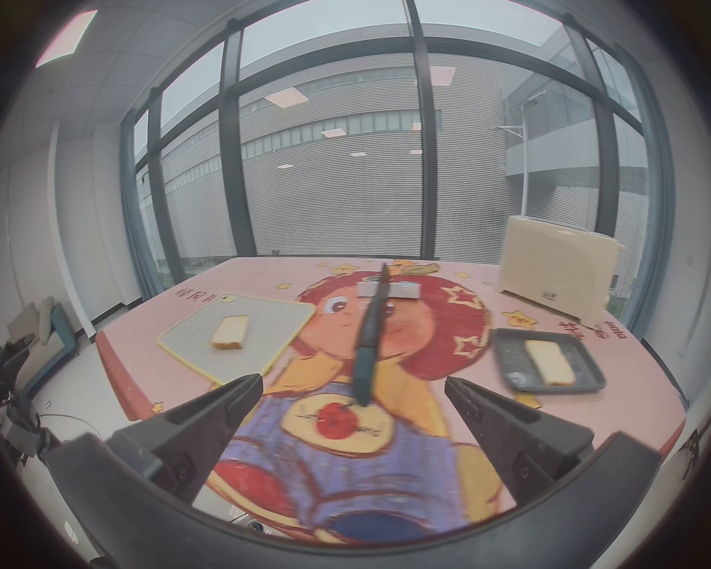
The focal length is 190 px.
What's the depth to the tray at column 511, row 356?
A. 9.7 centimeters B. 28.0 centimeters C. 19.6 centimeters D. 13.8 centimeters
C
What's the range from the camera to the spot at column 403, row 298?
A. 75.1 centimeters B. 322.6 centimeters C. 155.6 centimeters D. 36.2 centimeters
D
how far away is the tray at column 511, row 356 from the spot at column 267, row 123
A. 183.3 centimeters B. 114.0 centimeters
A
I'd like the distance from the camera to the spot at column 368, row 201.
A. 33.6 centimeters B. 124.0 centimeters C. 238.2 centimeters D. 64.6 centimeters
B
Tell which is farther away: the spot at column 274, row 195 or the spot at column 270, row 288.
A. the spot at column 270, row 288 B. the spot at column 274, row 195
B
